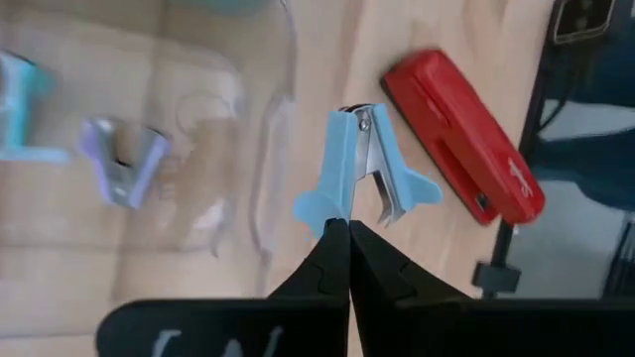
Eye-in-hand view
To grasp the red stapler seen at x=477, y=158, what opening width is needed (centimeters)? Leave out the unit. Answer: 5.7
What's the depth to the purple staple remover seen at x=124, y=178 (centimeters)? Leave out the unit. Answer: 20.5
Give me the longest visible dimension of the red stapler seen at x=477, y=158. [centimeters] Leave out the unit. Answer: 15.8
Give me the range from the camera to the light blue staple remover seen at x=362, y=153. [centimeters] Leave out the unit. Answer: 12.2
